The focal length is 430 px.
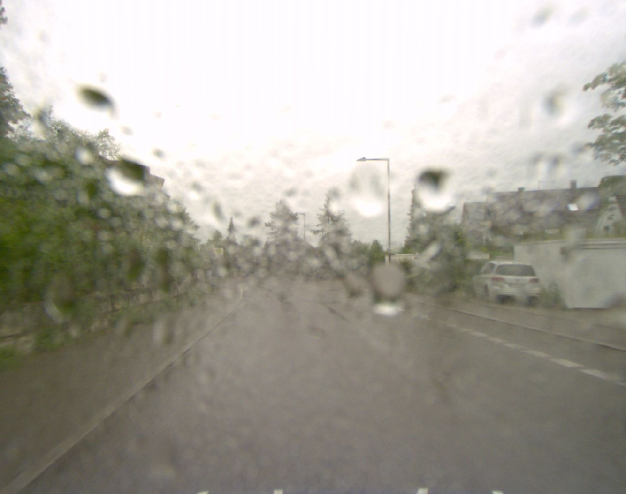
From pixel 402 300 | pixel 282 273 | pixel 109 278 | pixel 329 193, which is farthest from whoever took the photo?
pixel 282 273

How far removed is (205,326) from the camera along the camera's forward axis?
12616mm

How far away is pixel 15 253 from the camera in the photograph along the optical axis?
6.99 meters

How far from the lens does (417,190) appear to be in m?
67.0

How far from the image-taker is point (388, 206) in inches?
1059

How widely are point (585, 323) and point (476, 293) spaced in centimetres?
774

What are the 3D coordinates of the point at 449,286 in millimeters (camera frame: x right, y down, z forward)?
(5759, 1753, 18947)

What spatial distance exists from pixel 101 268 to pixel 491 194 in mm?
50789

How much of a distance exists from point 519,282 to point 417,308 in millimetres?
3575

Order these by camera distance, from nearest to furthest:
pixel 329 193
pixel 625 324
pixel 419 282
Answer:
pixel 625 324
pixel 419 282
pixel 329 193

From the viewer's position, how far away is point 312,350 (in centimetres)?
858

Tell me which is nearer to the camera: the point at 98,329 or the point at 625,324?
the point at 98,329

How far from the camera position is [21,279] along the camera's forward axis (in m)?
7.80

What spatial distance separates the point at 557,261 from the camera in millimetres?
16166

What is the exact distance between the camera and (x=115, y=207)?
24.0 meters

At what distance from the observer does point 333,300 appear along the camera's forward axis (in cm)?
2116

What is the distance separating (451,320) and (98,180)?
19.9 metres

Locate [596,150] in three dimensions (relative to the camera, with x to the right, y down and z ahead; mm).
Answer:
(13361, -4535, 21992)

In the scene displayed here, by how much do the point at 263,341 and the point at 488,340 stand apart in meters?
4.93

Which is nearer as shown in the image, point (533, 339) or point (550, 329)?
point (533, 339)

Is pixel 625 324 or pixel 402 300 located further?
pixel 402 300

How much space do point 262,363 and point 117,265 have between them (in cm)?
726

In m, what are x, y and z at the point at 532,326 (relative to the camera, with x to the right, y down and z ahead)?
(5.19, 1.95, 10.64)
